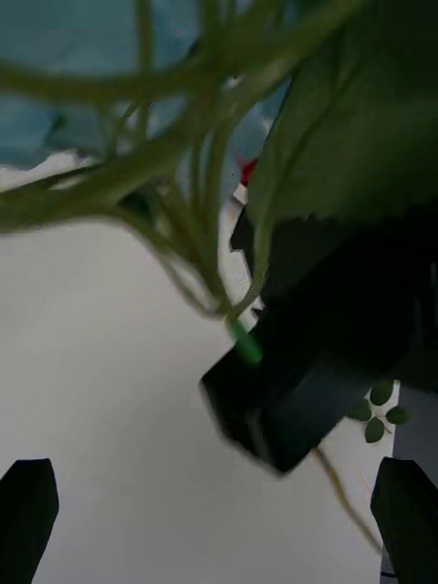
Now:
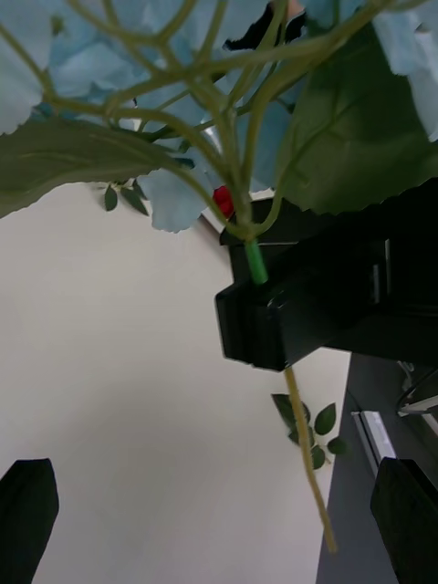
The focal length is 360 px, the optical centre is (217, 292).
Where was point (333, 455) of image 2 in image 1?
[393, 425]
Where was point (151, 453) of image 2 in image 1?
[202, 458]
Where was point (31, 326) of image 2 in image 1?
[69, 355]
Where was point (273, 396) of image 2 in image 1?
hidden
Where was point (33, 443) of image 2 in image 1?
[89, 469]
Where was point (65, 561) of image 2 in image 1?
[135, 571]
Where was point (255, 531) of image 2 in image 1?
[314, 515]
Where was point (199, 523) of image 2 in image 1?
[257, 516]
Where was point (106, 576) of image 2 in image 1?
[174, 578]
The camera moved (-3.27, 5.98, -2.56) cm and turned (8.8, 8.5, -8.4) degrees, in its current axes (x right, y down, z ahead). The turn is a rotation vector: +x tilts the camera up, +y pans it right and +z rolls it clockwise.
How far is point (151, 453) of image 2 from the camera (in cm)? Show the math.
Same point in image 1: (202, 458)
Lens distortion: small
Without the rotation = (202, 458) rotated by (-8.8, -8.5, 8.4) degrees = (112, 527)
Shift in y = 527 - 453 = 74 px
Pixels from centre = 527 - 292 = 235 px
Depth = (focal length * move down - pixels from centre * move ahead) / shift = (360 * 5.98 - 235 * (-2.56)) / 74 = (2152.8 - (-601.6)) / 74 = 2754.4 / 74 = 37.2 cm
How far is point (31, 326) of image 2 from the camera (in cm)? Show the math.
Same point in image 1: (69, 355)
Lens distortion: small
Without the rotation = (69, 355) rotated by (-8.8, -8.5, 8.4) degrees = (-18, 392)
Shift in y = 392 - 326 = 66 px
Pixels from centre = 392 - 292 = 100 px
Depth = (focal length * move down - pixels from centre * move ahead) / shift = (360 * 5.98 - 100 * (-2.56)) / 66 = (2152.8 - (-256)) / 66 = 2408.8 / 66 = 36.5 cm
